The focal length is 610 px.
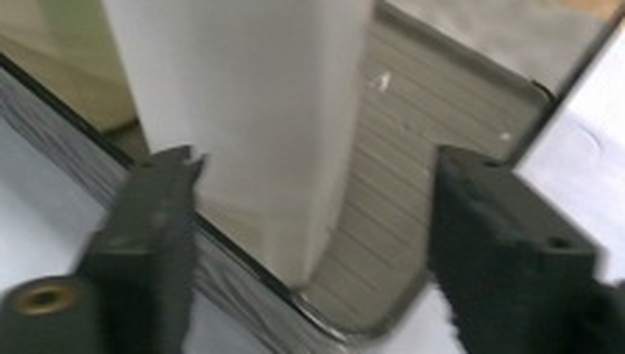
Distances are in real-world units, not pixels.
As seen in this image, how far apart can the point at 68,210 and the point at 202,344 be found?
7.2cm

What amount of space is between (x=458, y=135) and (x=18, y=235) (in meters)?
0.170

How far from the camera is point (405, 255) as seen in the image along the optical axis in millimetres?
215

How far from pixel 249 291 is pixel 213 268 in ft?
0.059

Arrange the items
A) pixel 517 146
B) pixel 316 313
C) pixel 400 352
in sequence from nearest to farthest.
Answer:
pixel 316 313, pixel 517 146, pixel 400 352

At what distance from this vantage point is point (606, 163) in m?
0.237

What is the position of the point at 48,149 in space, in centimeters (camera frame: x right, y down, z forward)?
(-9.5, -1.0, 21.1)

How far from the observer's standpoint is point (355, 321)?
8.02 inches

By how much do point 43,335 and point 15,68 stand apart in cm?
11.7

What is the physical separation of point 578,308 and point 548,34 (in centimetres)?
18.0

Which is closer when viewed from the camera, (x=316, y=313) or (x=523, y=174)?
(x=316, y=313)

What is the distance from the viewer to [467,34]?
0.839 feet

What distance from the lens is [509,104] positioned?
9.72 inches

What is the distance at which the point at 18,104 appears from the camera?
0.184m

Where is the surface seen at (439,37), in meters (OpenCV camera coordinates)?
(0.053, -0.060, 0.262)

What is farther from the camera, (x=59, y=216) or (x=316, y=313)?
(x=59, y=216)

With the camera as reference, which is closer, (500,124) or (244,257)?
(244,257)

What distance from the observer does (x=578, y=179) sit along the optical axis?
0.233 m

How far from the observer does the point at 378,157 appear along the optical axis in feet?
0.767

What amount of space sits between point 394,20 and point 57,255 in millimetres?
168

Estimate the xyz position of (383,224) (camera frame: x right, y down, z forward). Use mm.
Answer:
(25, 17, 220)

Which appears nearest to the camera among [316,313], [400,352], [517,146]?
[316,313]

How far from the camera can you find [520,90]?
25.0cm
